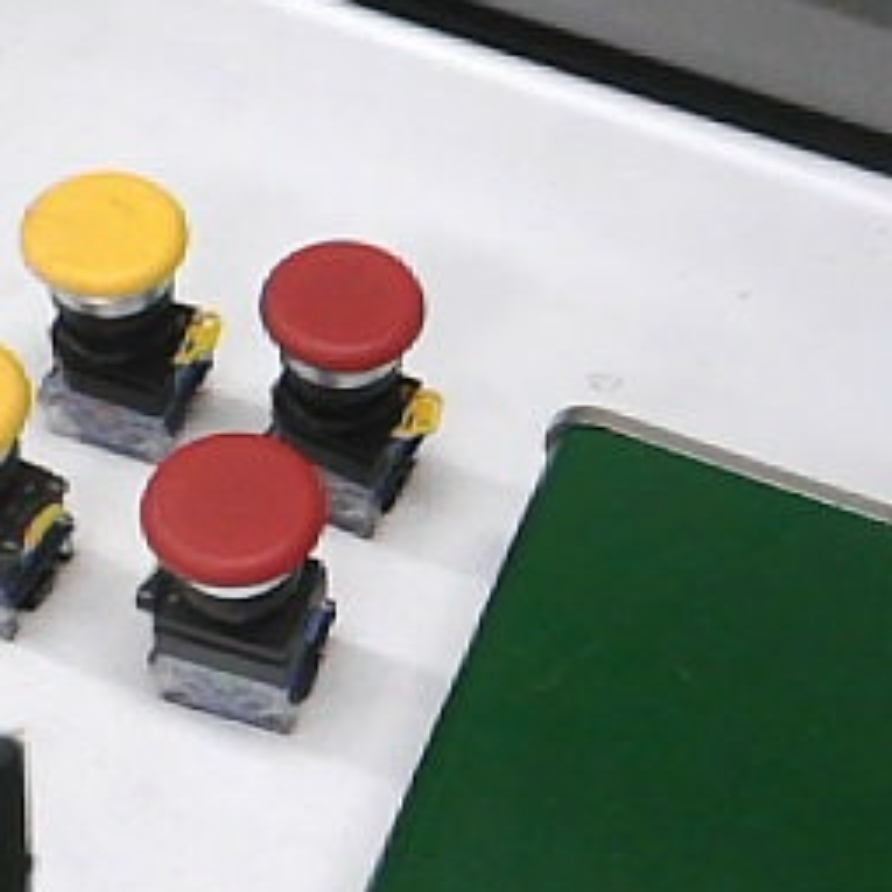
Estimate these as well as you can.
[request] How much distance separates the camera from the red button seen at (232, 508)? (in inches) A rough figure will do.
[reply] approx. 14 in
[request] Planning a pinch grasp: is the red button seen at (232, 508) narrower than the 2 in finger gap? Write 1 for yes and 0 for no.
[reply] 1
